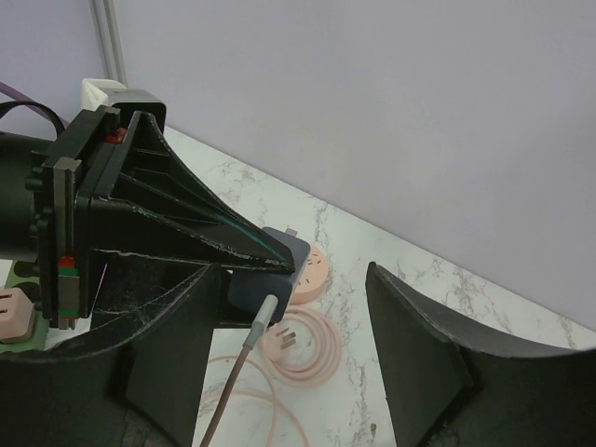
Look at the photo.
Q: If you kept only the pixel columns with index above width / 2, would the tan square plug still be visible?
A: no
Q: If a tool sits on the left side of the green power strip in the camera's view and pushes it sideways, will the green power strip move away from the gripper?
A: no
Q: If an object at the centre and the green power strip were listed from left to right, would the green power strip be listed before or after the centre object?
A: before
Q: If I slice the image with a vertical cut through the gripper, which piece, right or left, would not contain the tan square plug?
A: right
